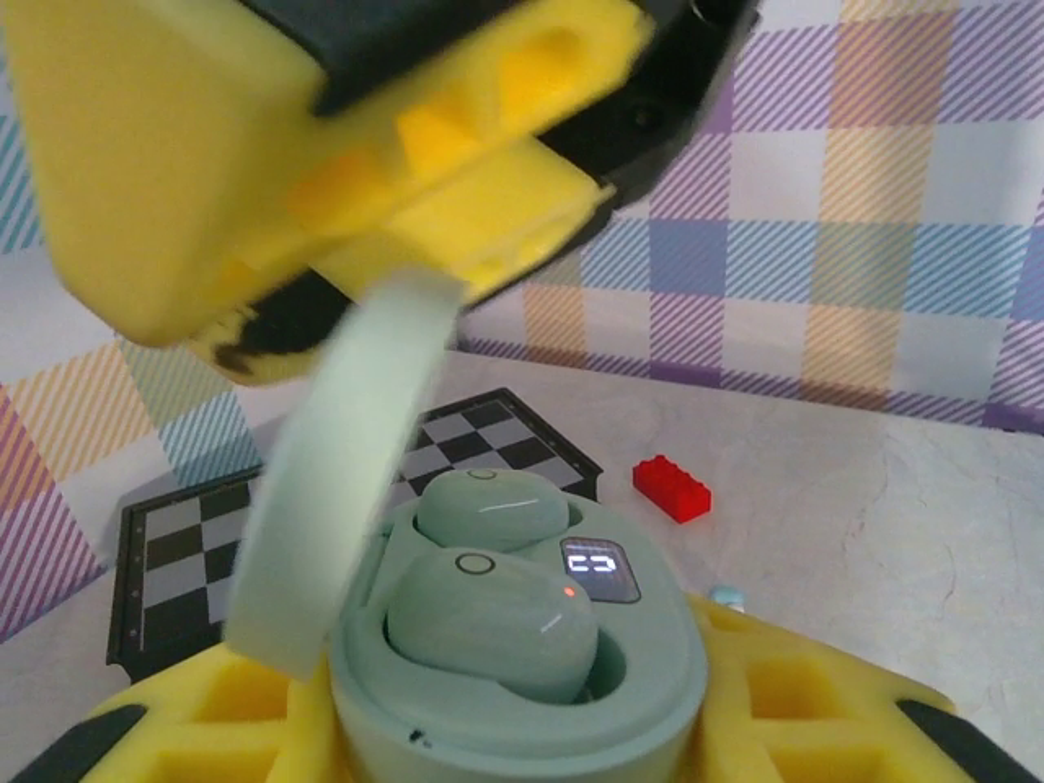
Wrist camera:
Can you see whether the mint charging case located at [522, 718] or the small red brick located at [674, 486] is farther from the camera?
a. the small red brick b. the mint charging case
a.
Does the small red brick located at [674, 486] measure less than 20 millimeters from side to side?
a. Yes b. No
b.
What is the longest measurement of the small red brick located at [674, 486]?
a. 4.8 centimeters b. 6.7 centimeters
b.
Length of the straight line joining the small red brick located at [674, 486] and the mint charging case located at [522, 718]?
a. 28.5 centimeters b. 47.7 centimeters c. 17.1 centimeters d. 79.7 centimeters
b.
